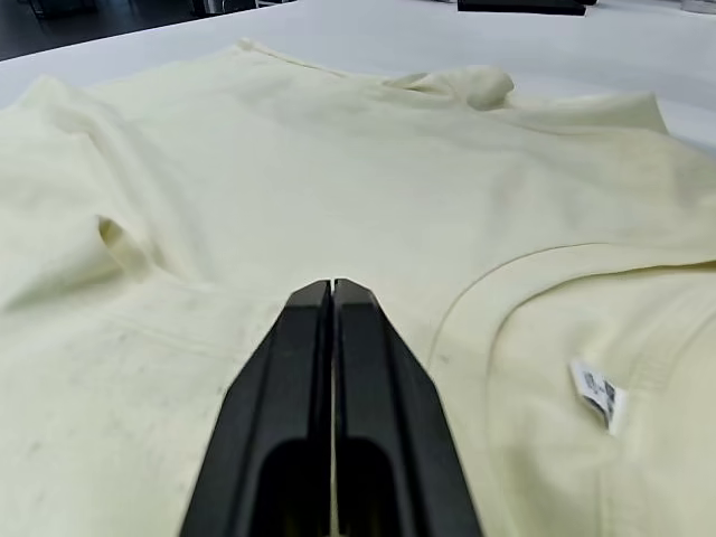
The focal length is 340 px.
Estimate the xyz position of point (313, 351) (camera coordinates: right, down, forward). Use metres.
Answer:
(-0.008, 0.013, 0.067)

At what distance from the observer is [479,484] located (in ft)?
0.316

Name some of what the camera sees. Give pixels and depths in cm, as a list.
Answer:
- neck label (593, 392): 11.8 cm

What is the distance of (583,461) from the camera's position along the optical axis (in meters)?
0.103

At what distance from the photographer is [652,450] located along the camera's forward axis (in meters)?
0.107

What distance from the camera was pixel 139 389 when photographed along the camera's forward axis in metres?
0.119

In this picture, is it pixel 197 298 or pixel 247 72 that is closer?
pixel 197 298

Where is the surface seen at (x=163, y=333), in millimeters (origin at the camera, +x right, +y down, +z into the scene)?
(-74, 19, 131)

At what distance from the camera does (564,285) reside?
5.84 inches

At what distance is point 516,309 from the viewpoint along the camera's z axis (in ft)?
0.454

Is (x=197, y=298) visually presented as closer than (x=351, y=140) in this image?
Yes

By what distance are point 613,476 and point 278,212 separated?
182 millimetres

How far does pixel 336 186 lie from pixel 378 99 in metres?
0.133

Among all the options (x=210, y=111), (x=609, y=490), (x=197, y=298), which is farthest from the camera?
(x=210, y=111)

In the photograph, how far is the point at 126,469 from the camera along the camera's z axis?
0.102 metres

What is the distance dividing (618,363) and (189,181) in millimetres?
238

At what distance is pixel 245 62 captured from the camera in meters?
0.388

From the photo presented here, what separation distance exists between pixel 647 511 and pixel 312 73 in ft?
1.329
